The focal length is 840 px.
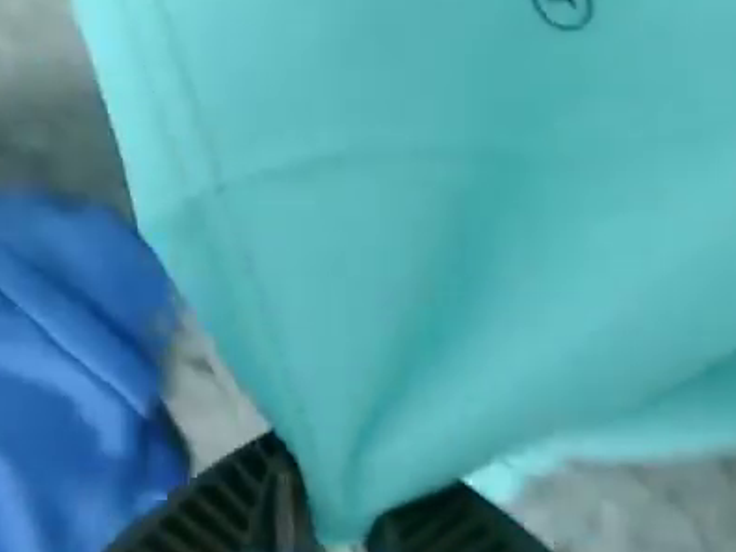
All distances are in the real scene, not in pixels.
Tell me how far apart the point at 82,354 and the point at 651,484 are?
134 mm

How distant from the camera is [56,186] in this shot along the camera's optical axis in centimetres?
19.4

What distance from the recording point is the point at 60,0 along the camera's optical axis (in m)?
0.185

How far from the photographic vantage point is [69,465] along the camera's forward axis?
14.3 centimetres

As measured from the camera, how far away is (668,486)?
199 millimetres

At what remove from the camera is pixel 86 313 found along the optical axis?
144mm

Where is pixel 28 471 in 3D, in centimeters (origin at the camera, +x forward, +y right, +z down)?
(13.7, -5.5, 3.2)

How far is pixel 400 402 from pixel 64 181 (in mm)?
110

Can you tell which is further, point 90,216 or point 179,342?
point 179,342

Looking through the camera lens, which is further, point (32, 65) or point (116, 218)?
point (32, 65)

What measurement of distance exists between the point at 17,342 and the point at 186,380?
0.066 m

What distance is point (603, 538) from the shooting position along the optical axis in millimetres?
203

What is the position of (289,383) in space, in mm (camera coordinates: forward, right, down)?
(125, -12, 16)

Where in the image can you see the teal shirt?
(525, 216)

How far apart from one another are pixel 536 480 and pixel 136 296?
0.107 m

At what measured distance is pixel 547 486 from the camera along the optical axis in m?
0.201

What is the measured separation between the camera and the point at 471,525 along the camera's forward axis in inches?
4.16
